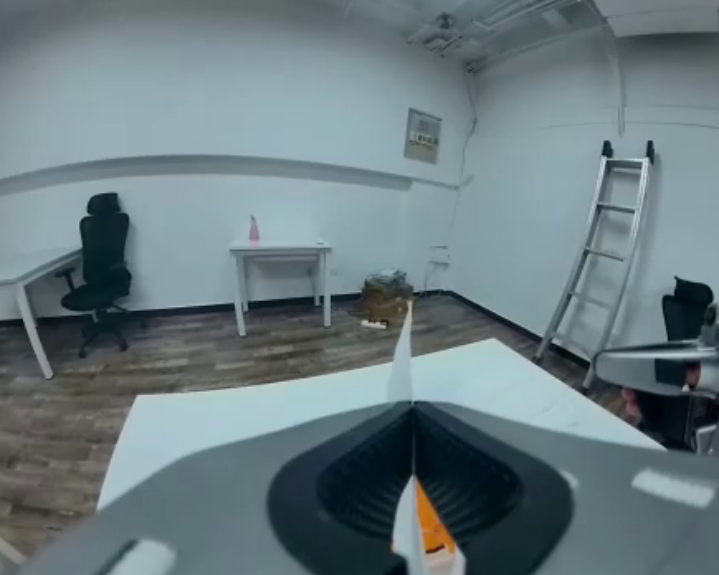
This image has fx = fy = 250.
(1) For the spot at pixel (427, 108) and the spot at pixel (433, 361), which is farther from the camera?
Solution: The spot at pixel (427, 108), it's more distant.
(2) What's the camera depth reading for the spot at pixel (205, 440)? (Unit: feet)
Solution: Depth: 1.1 ft.
(3) Give me the depth of the spot at pixel (425, 227). (Unit: feet)
Solution: I'd estimate 8.2 ft.
(4) How far away does the spot at pixel (397, 123) sit from the point where this was shot? (Unit: feet)
Solution: 6.6 ft.
(5) Please tell me the depth of the spot at pixel (400, 119) as seen from the camera. (Unit: feet)
Solution: Its depth is about 6.6 ft.
(6) The spot at pixel (397, 123) to the spot at pixel (552, 75), how far? (Unit: feet)
Solution: Around 4.8 ft.
